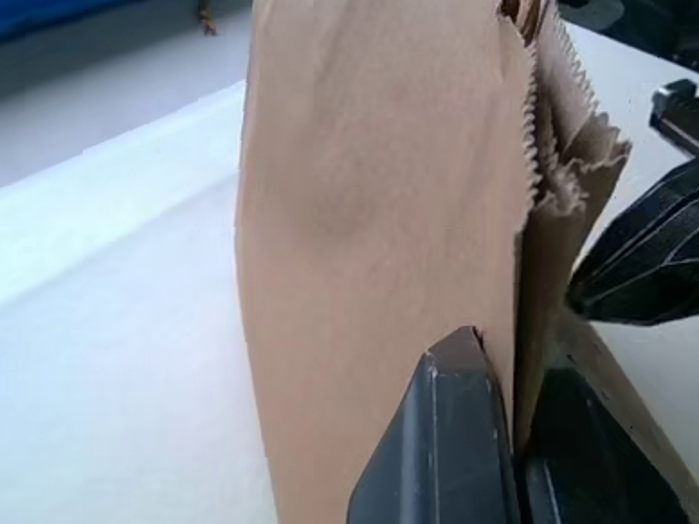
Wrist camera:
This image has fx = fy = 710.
the surface at x=341, y=45/the surface at x=9, y=281 closer to camera: The surface at x=341, y=45.
camera depth of the surface at x=310, y=87: 157 mm.
camera-to-surface at x=29, y=357 distance: 232 mm.
the surface at x=89, y=184 camera distance: 314 mm.
